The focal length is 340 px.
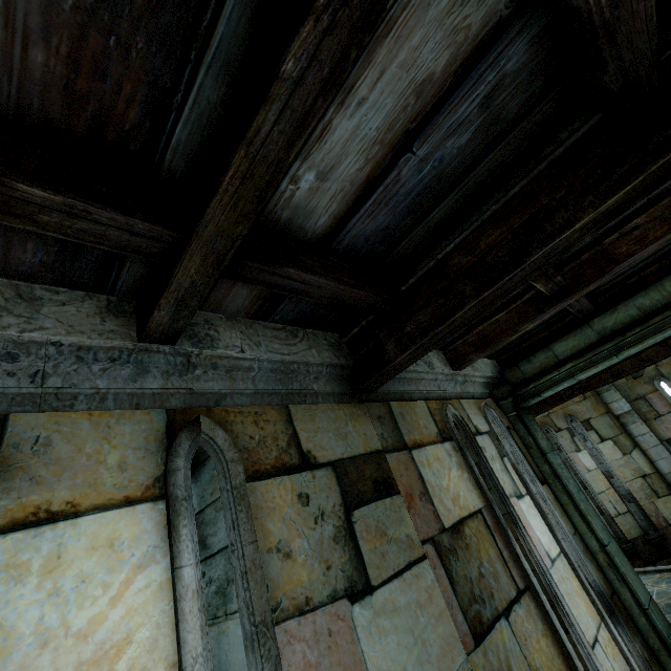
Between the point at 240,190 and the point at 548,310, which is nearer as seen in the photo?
the point at 240,190

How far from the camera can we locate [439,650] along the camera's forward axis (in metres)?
1.96

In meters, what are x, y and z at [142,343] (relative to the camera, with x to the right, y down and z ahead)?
(-1.00, 0.04, 1.73)

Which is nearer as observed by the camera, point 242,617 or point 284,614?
point 242,617

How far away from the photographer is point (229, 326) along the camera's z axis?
2176 mm

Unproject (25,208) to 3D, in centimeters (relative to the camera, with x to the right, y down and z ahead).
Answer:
(-101, -42, 109)

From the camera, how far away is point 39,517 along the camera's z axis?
1258mm

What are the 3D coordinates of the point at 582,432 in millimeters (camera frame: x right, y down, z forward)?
(7883, 3096, 10711)

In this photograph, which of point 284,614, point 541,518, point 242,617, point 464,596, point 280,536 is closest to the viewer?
point 242,617

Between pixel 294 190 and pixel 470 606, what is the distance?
287cm

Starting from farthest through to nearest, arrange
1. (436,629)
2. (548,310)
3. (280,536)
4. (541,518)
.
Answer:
(541,518) → (548,310) → (436,629) → (280,536)

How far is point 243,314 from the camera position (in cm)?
227

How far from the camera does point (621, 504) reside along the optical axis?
31.8 ft

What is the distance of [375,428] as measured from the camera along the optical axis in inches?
109

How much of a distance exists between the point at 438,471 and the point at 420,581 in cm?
96

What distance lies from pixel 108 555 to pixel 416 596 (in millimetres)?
1760

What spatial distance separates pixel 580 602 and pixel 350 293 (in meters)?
3.69

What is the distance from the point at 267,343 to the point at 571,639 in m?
3.49

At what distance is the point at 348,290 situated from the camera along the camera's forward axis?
6.73 ft

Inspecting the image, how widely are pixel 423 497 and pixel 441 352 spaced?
1.92 meters

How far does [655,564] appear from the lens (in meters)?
8.98

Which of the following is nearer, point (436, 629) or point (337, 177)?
point (337, 177)

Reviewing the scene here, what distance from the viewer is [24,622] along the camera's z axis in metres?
1.10
